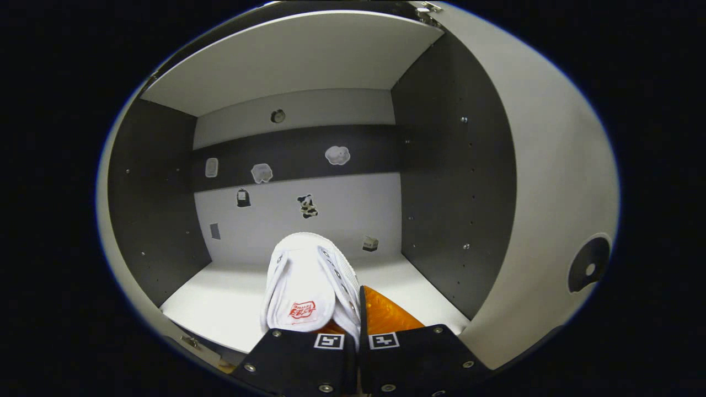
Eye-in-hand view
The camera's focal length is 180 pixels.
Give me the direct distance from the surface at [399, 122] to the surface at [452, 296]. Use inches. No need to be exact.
15 inches or so.
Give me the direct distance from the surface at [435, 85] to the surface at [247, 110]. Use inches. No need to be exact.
15 inches or so.
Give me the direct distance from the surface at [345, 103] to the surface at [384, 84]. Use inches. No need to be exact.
4 inches or so.
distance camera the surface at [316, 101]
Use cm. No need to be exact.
Roughly 32 centimetres.
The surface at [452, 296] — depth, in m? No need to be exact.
It's 0.19 metres away.
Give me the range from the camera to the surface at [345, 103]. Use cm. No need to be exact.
About 33 centimetres from the camera.
